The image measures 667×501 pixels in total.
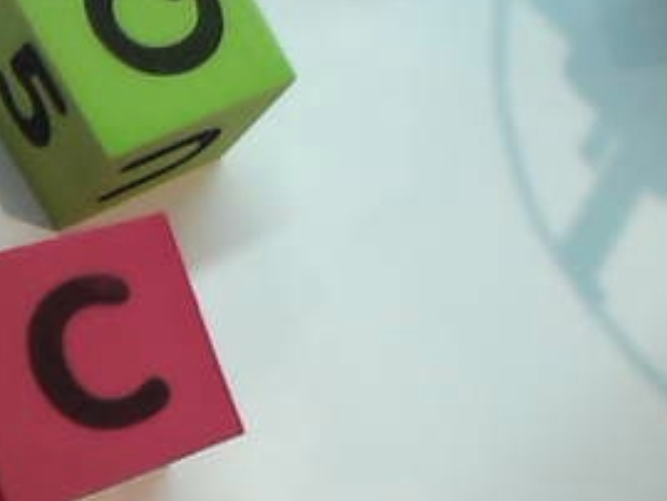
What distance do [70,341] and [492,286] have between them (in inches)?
5.94

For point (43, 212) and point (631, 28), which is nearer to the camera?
point (43, 212)

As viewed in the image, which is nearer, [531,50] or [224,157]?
[224,157]

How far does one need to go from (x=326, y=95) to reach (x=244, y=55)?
0.234 ft

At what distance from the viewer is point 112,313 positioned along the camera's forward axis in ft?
0.747

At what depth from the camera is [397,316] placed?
1.042 ft

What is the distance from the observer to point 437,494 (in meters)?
0.307

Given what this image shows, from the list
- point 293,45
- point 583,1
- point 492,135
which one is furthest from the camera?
point 583,1

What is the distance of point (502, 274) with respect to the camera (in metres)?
0.338

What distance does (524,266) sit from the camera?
0.343 metres

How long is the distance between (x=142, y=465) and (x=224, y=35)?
0.099 meters

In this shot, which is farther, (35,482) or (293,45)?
(293,45)

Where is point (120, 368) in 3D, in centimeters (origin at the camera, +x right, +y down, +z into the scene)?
(-4.3, 2.4, 22.5)

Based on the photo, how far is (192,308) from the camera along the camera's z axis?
236mm

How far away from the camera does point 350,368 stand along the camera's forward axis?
30.6 cm

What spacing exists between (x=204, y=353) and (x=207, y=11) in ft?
0.257

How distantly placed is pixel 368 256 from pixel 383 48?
0.218ft

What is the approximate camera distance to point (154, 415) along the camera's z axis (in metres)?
0.225

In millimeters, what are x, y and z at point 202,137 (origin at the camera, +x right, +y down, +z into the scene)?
(-31, -27, 271)

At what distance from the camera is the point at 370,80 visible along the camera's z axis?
1.106ft

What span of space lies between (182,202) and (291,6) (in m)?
0.072

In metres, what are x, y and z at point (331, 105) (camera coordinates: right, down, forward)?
(-0.001, -0.041, 0.328)

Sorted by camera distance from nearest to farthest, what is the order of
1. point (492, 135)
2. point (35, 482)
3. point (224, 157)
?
point (35, 482)
point (224, 157)
point (492, 135)
